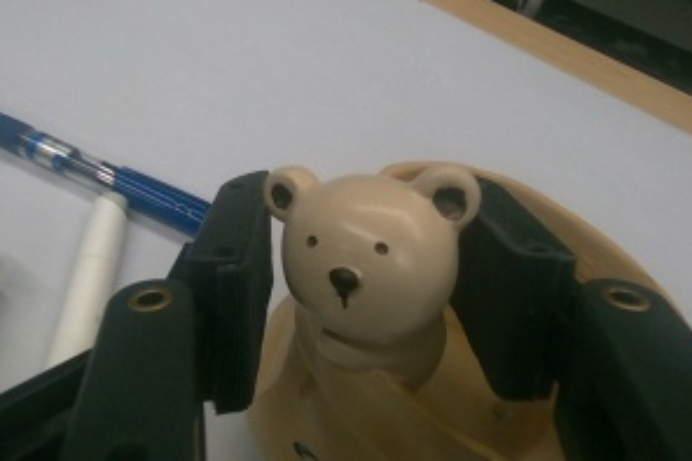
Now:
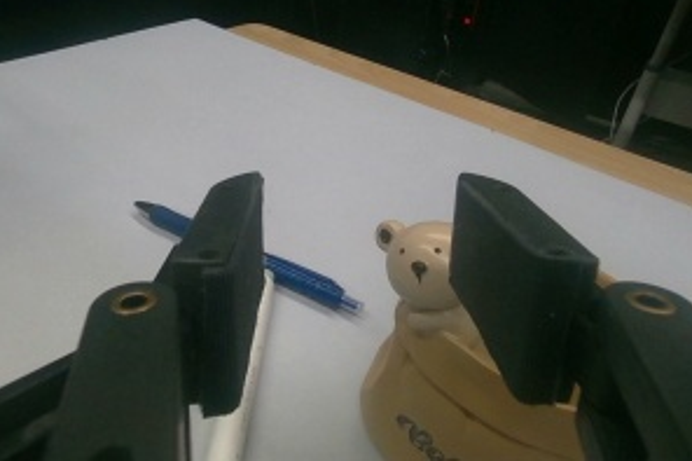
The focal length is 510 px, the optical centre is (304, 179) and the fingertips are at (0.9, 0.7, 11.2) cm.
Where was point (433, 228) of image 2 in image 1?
[367, 189]
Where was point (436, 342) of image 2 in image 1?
[361, 380]
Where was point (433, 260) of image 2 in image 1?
[372, 268]
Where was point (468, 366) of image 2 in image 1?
[400, 416]
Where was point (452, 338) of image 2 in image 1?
[387, 378]
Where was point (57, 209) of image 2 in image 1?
out of view
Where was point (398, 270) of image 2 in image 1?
[305, 275]
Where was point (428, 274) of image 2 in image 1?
[362, 294]
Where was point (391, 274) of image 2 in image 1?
[290, 273]
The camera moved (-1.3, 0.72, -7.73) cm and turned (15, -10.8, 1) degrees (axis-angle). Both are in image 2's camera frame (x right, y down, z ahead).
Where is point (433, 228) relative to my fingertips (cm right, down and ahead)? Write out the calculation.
Same point in image 1: (367, 189)
Lens distortion: small
Corrected for the turn = (367, 189) rotated by (-15, 10.8, -1) degrees = (475, 328)
Parallax in y = 328 − 228 = 100 px
Pixels from centre = 328 − 179 = 149 px
Depth = (focal length × move down − pixels from centre × move ahead) / parallax = (510 × 0.72 − 149 × (-7.73)) / 100 = (367.2 − (-1151.77)) / 100 = 1518.97 / 100 = 15.2 cm
Right of the camera = (x − centre x) × depth / focal length = (433 − 304) × 15.2 / 510 = 3.8 cm
Down from the camera = (y − centre y) × depth / focal length = (228 − 179) × 15.2 / 510 = 1.5 cm
From the fingertips = (right, down, depth) − fingertips = (3.8, 1.5, 15.2) − (0.9, 0.7, 11.2) = (2.9, 0.8, 4.0) cm
Would the fingertips close on that exact spot? no
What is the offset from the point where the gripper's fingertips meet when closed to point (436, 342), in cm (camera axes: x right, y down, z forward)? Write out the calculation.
Same point in image 1: (361, 380)
Lens distortion: small
Corrected for the turn = (361, 380) rotated by (-15, 10.8, -1) degrees = (486, 569)
Parallax in y = 569 − 342 = 227 px
Pixels from centre = 569 − 179 = 390 px
Depth = (focal length × move down − pixels from centre × move ahead) / parallax = (510 × 0.72 − 390 × (-7.73)) / 227 = (367.2 − (-3014.7)) / 227 = 3381.9 / 227 = 14.9 cm
Right of the camera = (x − centre x) × depth / focal length = (436 − 304) × 14.9 / 510 = 3.9 cm
Down from the camera = (y − centre y) × depth / focal length = (342 − 179) × 14.9 / 510 = 4.8 cm
From the fingertips = (right, down, depth) − fingertips = (3.9, 4.8, 14.9) − (0.9, 0.7, 11.2) = (3.0, 4.1, 3.7) cm
Would the fingertips close on that exact spot? no
